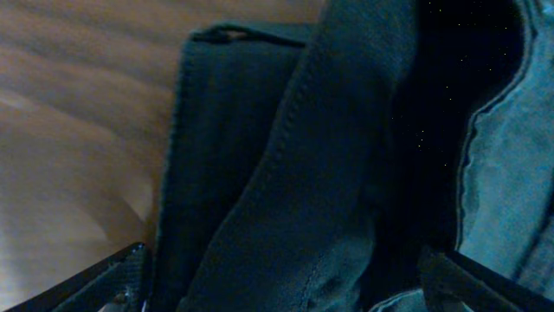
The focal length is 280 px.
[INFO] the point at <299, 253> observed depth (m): 0.101
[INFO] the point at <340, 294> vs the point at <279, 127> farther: point at <340, 294>
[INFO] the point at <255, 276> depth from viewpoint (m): 0.099
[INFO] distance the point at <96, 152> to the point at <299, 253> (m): 0.076
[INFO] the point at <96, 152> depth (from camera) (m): 0.090
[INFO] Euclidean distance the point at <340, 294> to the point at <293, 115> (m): 0.074
